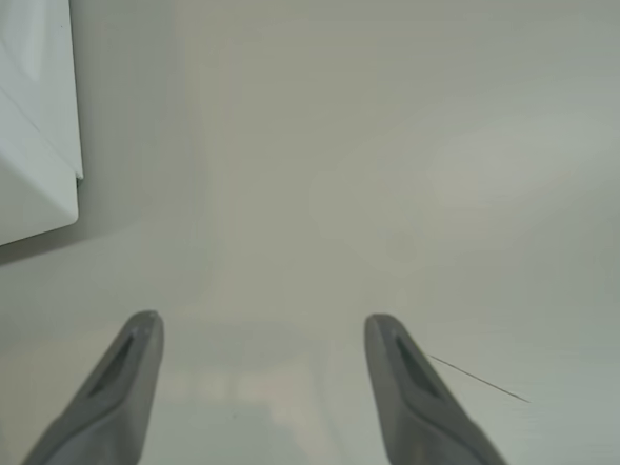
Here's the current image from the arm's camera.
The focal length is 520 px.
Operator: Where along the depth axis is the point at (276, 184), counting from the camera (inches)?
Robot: 15.7 in from the camera.
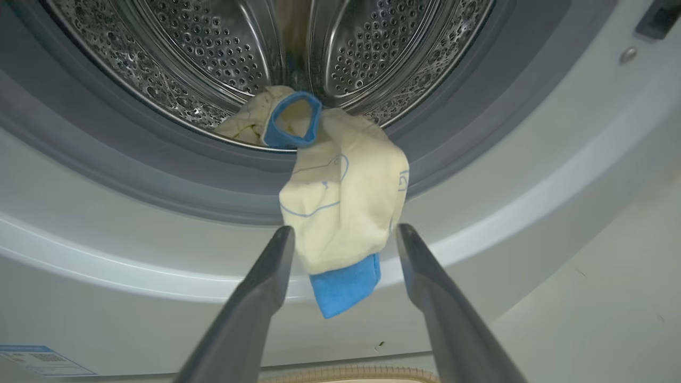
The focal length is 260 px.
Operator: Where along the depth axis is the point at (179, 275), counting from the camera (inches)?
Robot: 7.5 in from the camera.
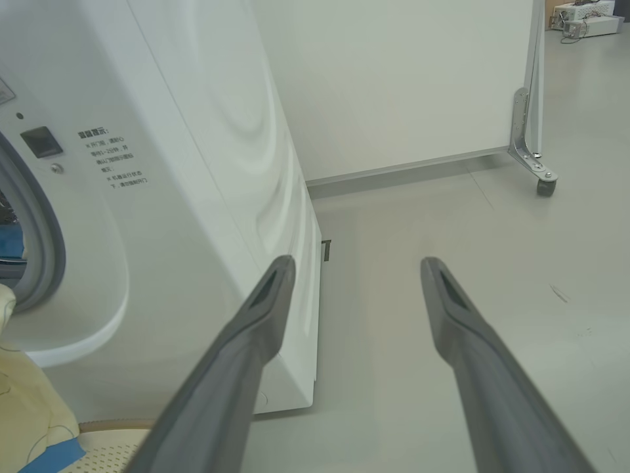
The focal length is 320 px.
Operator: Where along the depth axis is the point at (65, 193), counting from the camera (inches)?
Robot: 11.1 in from the camera.
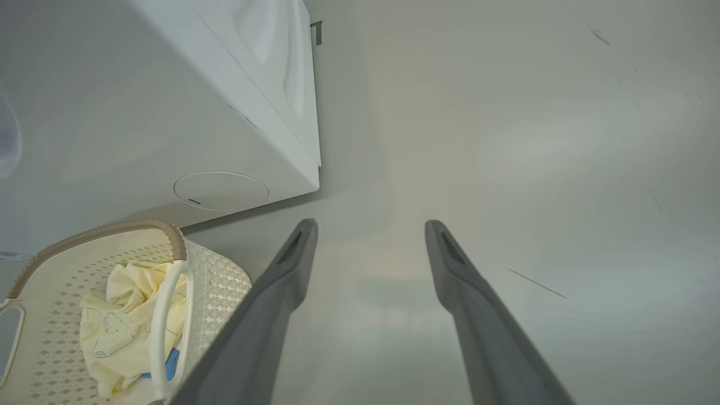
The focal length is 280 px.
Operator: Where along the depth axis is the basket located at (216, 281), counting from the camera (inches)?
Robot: 12.0 in from the camera.
